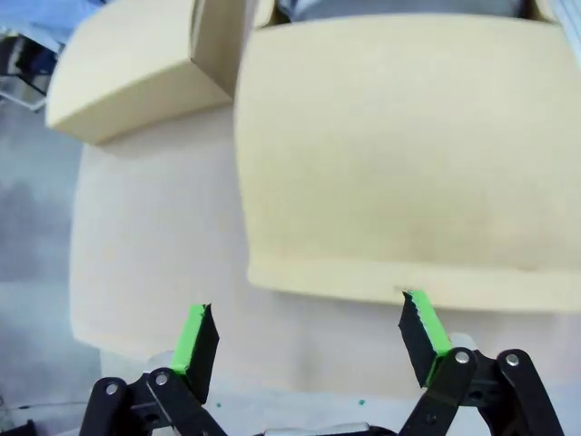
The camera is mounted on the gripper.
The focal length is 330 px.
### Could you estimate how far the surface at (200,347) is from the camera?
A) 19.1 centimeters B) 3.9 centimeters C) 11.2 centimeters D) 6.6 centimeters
C) 11.2 centimeters

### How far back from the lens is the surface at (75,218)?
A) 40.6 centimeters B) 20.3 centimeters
A) 40.6 centimeters

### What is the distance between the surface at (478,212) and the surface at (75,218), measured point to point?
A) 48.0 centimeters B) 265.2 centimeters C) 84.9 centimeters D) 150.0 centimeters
A) 48.0 centimeters

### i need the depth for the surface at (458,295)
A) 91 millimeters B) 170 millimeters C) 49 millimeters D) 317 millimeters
B) 170 millimeters

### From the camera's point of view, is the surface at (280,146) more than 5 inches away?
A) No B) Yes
B) Yes

